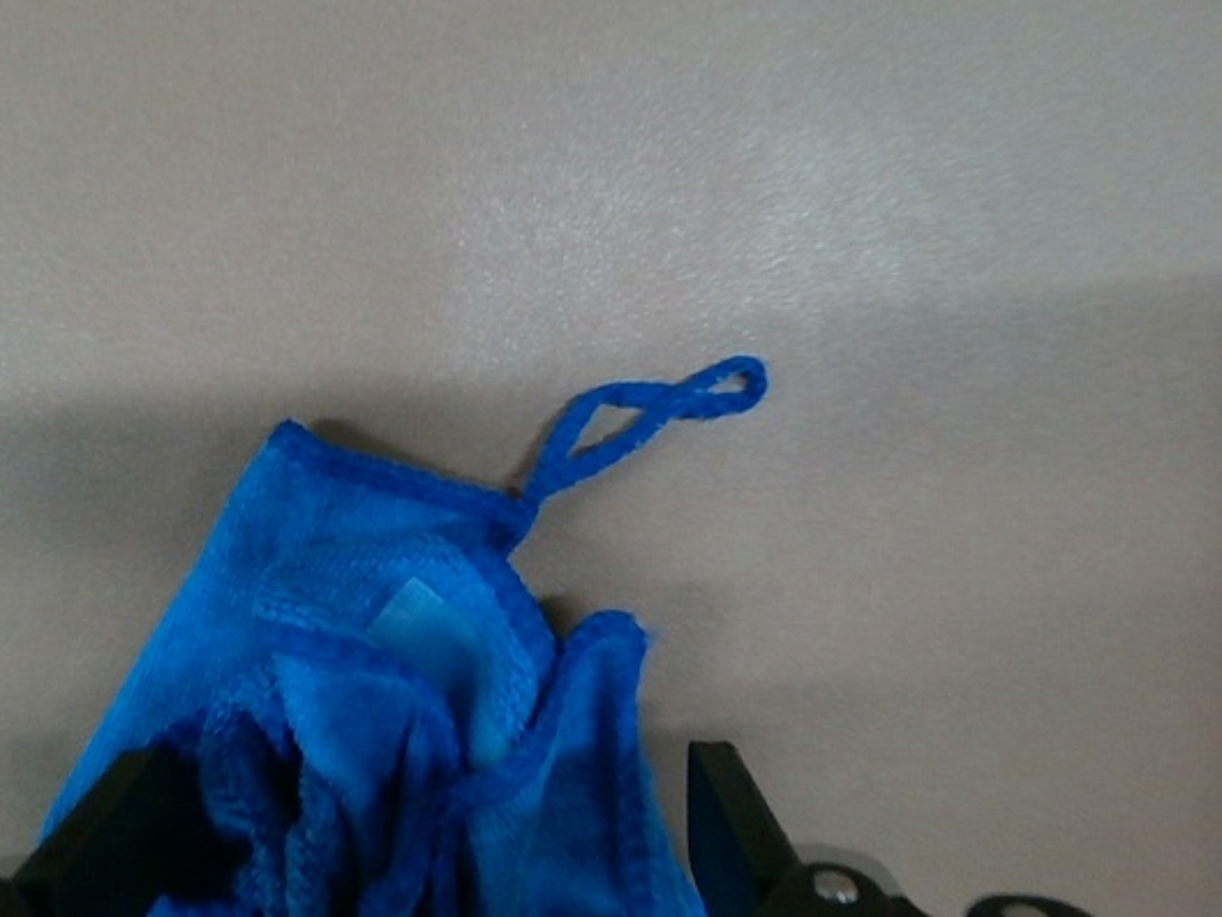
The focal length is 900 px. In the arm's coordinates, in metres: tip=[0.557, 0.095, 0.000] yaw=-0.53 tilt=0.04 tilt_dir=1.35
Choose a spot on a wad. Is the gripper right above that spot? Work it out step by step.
Wad: at (414, 761)
Going straight down, the gripper lands at: (429, 763)
Offset right in the image ≈ 0.000 m
Offset up in the image ≈ 0.013 m
Image right, in the arm's axes = (cos(yaw), sin(yaw)) = (cos(-0.53), sin(-0.53)) = (0.863, -0.506)
Image up, in the arm's axes = (-sin(yaw), cos(yaw)) = (0.506, 0.863)
Move = offset right × image right + offset up × image up = 0.000 × (0.863, -0.506) + 0.013 × (0.506, 0.863) = (0.007, 0.011) m
New position = tip + move = (0.557, 0.095) + (0.007, 0.011) = (0.564, 0.106) m
Distance to move = √(0.007² + 0.011²) = 0.013 m
Lined up (within 0.02 m)? 0.013 < 0.02, so yes
